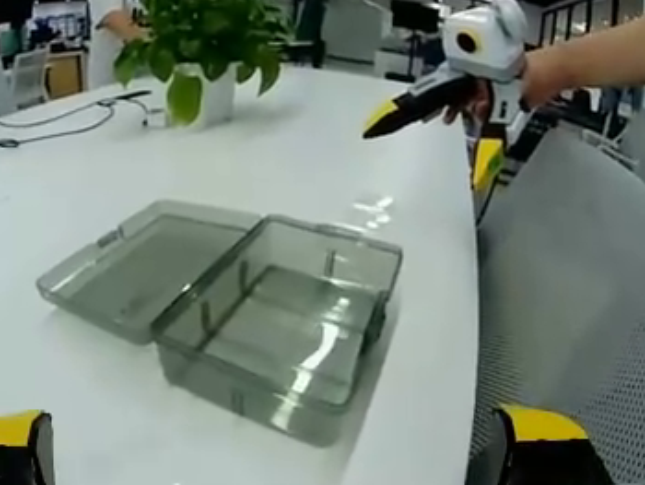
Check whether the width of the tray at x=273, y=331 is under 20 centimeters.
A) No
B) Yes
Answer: B) Yes
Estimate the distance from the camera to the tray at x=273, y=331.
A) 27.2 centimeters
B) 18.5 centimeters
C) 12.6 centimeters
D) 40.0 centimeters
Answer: A) 27.2 centimeters
